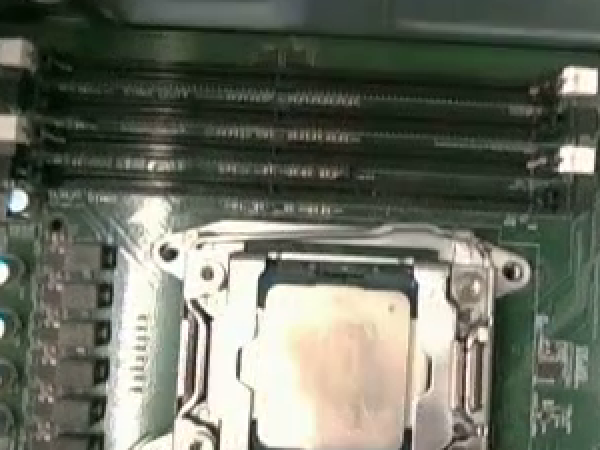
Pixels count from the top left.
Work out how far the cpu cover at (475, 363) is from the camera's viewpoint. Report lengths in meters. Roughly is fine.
0.21

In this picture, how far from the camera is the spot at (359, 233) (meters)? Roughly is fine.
0.21

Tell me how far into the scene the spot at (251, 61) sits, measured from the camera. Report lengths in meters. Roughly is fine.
0.22

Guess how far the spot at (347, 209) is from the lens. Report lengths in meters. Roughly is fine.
0.22

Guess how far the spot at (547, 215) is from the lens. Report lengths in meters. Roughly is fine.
0.21

